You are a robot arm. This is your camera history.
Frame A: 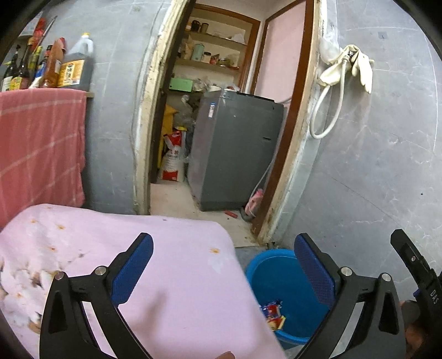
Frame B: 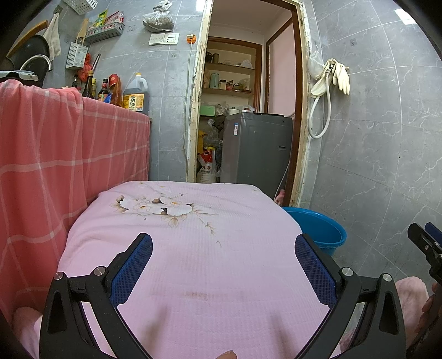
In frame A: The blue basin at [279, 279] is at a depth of 16.7 inches.
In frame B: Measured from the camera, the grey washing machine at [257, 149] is 52.8 inches away.
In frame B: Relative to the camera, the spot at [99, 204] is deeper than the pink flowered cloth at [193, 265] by 4.2 inches.
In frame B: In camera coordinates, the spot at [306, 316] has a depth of 4.8 inches.
